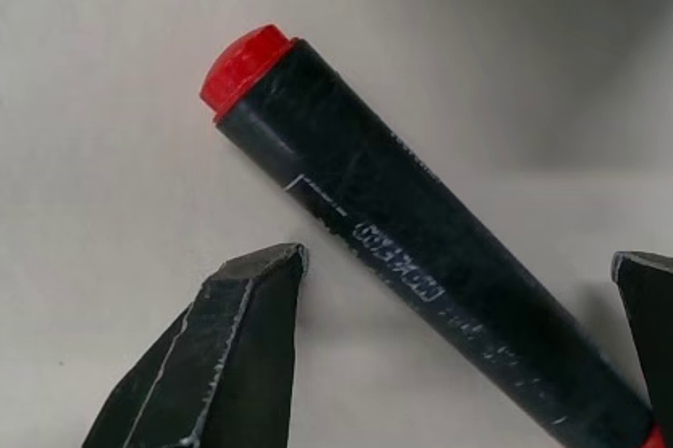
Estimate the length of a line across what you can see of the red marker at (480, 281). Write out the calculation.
True size ~ 1.7 cm
Endpoints: (436, 329), (509, 251)
Size in the image = sqrt((509 - 436)**2 + (329 - 251)**2) = 107 px
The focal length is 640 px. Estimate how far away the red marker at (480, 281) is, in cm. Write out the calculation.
Depth = focal length * true size / size in the image = 640 * 1.7 / 107 = 10.2 cm
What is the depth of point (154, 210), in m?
0.099
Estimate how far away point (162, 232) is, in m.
0.099
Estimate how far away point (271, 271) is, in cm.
9.0
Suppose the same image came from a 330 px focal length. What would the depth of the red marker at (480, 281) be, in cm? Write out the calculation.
Depth = focal length * true size / size in the image = 330 * 1.7 / 107 = 5.2 cm
